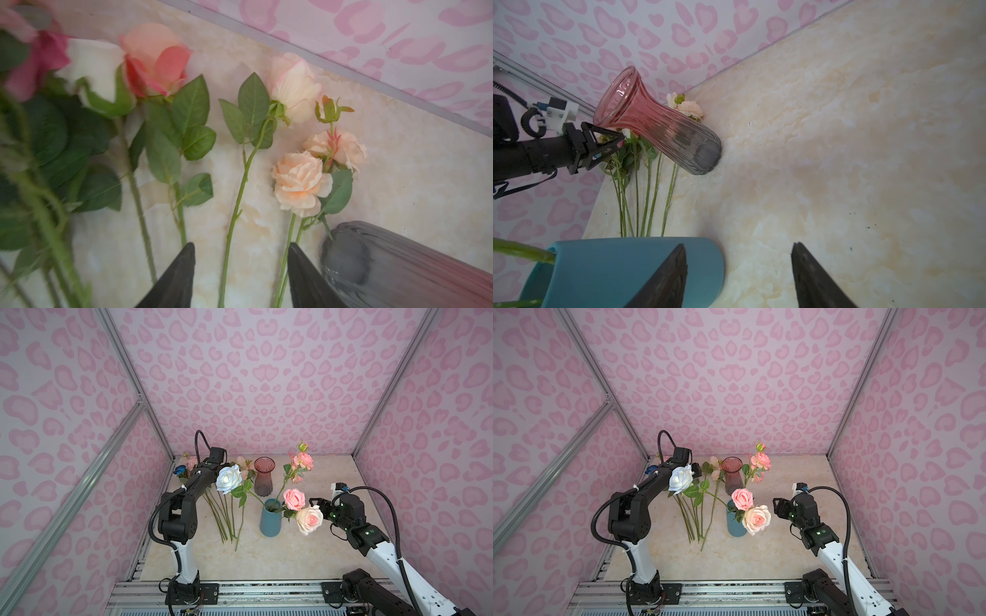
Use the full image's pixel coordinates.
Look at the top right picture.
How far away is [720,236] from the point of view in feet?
1.04

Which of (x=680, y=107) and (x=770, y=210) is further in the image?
(x=680, y=107)

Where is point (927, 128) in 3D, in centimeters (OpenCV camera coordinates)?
(24.5, -3.3, 22.3)

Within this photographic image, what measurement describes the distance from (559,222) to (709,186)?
63.4 cm

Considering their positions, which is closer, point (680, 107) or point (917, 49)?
point (917, 49)

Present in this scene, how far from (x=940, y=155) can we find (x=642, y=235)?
22.04 inches

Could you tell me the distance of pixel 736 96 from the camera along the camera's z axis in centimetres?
44.9

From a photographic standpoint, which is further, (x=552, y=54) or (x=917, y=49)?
(x=552, y=54)

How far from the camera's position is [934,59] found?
0.25 meters

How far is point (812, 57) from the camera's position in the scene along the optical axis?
1.202 ft

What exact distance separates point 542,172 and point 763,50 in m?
0.53

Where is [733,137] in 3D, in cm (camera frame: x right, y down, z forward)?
(-1.1, -3.7, 39.7)

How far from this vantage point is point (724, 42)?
19.27 inches

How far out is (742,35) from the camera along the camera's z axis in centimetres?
47.3

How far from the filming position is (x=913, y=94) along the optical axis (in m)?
0.24

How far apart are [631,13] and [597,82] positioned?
31.7 centimetres

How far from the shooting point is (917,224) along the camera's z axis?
0.638 ft
